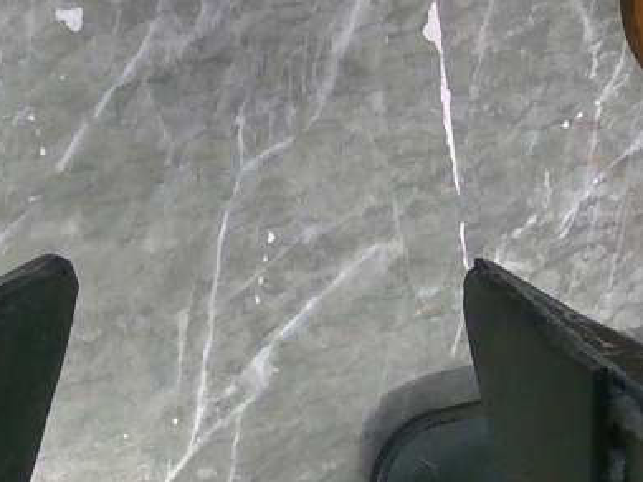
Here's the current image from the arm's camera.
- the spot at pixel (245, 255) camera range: 34.0 centimeters
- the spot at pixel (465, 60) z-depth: 36.8 centimeters
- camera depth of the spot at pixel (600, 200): 39.7 centimeters
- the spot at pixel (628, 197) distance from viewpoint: 40.2 centimeters
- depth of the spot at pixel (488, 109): 37.4 centimeters
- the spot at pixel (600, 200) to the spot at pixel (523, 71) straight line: 8.4 centimeters
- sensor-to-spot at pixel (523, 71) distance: 37.9 centimeters
